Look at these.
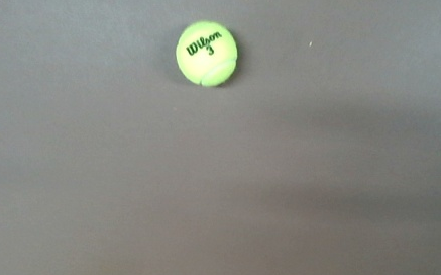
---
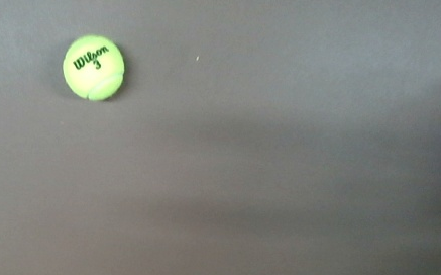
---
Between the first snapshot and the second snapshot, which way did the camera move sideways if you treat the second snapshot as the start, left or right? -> Left
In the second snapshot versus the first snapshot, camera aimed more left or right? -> Right
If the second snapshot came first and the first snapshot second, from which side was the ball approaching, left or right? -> Left
